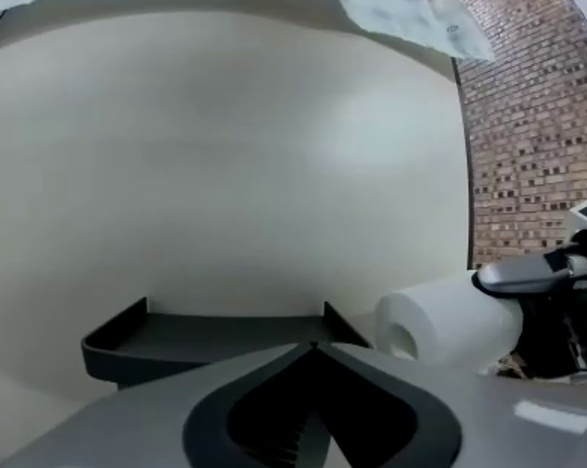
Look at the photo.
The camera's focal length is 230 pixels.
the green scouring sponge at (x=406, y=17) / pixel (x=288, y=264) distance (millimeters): No green scouring sponge in view
